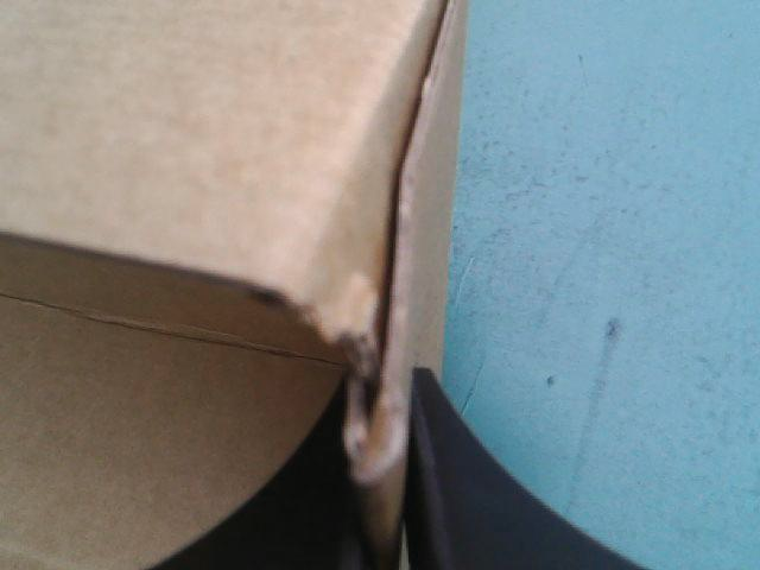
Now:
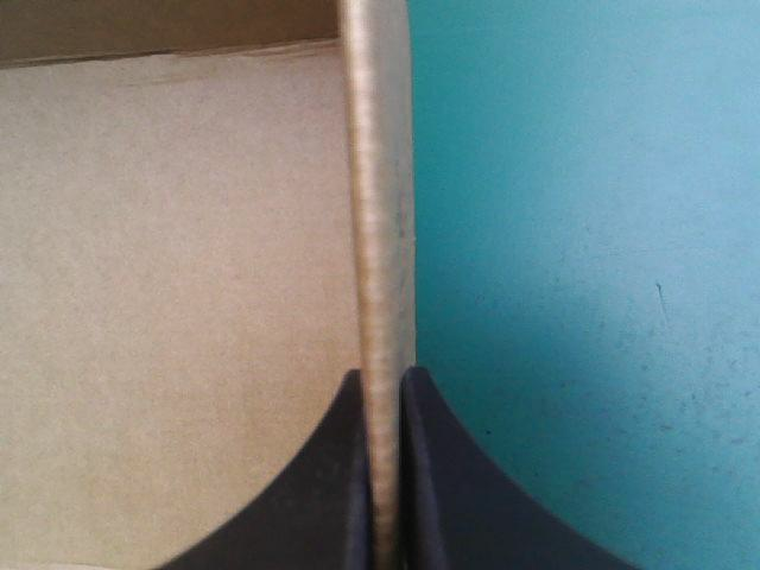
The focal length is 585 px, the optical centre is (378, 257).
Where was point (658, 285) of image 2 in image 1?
[582, 55]
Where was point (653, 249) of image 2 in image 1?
[580, 24]
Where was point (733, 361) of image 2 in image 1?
[645, 120]
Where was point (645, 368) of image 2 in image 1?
[567, 128]
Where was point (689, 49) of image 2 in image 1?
out of view
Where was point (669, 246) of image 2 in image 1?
[594, 21]
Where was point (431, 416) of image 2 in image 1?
on the gripper
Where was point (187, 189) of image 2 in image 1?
out of view
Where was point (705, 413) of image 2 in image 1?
[619, 165]
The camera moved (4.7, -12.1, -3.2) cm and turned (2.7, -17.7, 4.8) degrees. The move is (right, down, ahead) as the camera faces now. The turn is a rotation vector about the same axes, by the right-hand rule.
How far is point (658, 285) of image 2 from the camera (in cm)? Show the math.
Match in image 1: (582, 55)
Lens distortion: small
Corrected for the turn = (582, 55) rotated by (-2.7, 17.7, -4.8) degrees = (790, 27)
Shift in y = 27 - 285 = -258 px
Pixels from centre = 27 - 257 = -230 px
Depth = (focal length * move down - pixels from centre * move ahead) / shift = (585 * (-12.1) - (-230) * (-3.2)) / (-258) = (-7078.5 - 736) / (-258) = -7814.5 / (-258) = 30.3 cm
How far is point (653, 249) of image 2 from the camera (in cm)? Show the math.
Match in image 1: (580, 24)
Lens distortion: small
Corrected for the turn = (580, 24) rotated by (-2.7, 17.7, -4.8) degrees = (783, -8)
Shift in y = -8 - 249 = -257 px
Pixels from centre = -8 - 257 = -265 px
Depth = (focal length * move down - pixels from centre * move ahead) / shift = (585 * (-12.1) - (-265) * (-3.2)) / (-257) = (-7078.5 - 848) / (-257) = -7926.5 / (-257) = 30.8 cm
